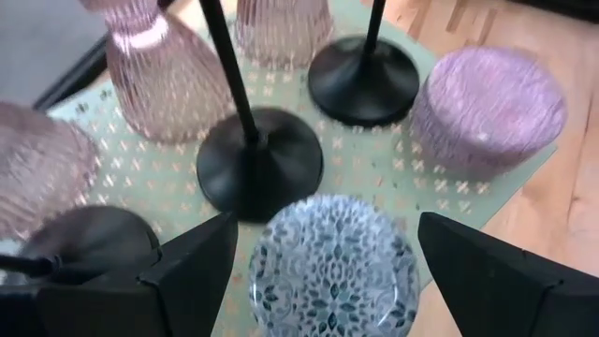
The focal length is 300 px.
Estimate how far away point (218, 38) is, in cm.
8.9
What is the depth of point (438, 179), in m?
0.17
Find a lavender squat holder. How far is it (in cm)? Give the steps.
Pixel: (488, 107)
Edge pixels: (455, 51), (513, 166)
Apparent span = sqrt((513 - 455)^2 + (166 - 51)^2) = 129 px
Actual span ≈ 6.4 cm
Depth = focal length * actual span / apparent span = 300 * 6.4 / 129 = 14.9 cm
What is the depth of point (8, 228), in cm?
15.1
